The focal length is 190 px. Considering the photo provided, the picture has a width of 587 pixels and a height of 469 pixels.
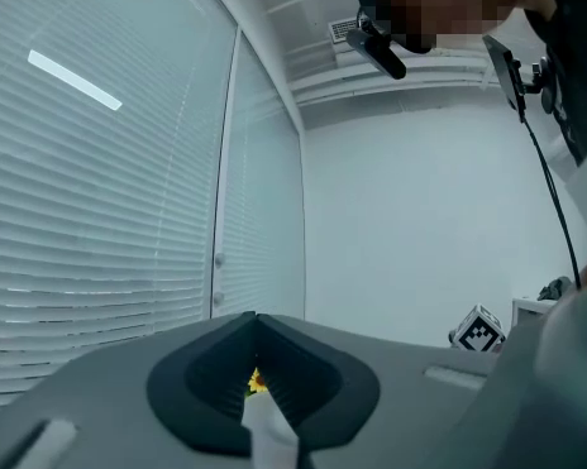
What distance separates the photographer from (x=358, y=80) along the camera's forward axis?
1.554 m

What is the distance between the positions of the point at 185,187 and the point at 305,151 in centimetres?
176.5

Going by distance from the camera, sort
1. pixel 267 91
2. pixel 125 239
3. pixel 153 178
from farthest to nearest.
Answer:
pixel 267 91 → pixel 153 178 → pixel 125 239

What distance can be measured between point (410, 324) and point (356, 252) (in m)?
0.769

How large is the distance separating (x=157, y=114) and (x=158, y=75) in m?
0.121

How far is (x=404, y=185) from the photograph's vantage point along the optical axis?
5.492ft

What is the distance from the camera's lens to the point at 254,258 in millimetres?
754

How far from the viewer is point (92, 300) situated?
200 mm

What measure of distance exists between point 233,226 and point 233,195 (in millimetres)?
111

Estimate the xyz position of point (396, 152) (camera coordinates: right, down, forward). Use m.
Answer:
(1.047, -0.790, 1.747)

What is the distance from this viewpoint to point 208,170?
0.505m

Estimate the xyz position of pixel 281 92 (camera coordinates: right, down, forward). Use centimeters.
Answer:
(-5.4, -112.0, 129.2)

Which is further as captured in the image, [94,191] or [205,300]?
[205,300]

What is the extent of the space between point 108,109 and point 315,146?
6.520 ft

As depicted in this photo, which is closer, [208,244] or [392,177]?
[208,244]

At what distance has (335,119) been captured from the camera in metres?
1.989

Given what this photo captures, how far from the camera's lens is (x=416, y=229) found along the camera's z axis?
1.585 metres

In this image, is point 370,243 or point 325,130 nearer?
point 370,243

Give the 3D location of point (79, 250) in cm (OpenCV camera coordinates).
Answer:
(-32.9, 3.3, 18.4)

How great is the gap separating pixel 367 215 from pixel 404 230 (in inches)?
13.57

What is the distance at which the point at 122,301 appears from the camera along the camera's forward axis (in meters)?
0.253

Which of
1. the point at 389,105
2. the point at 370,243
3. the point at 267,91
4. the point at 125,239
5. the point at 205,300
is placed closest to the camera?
the point at 125,239

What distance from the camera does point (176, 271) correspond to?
38.8 cm
